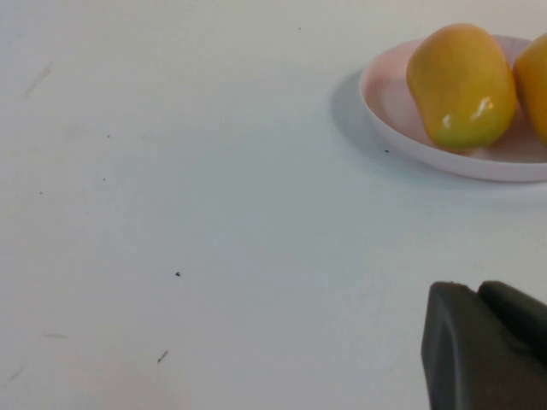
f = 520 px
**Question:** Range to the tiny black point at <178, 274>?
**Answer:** 11.4 inches

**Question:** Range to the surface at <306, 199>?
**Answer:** 13.1 inches

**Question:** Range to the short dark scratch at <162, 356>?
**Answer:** 9.8 inches

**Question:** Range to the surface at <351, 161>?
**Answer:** 14.2 inches

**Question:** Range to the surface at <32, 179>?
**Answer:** 13.9 inches

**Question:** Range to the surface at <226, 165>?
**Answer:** 14.2 inches

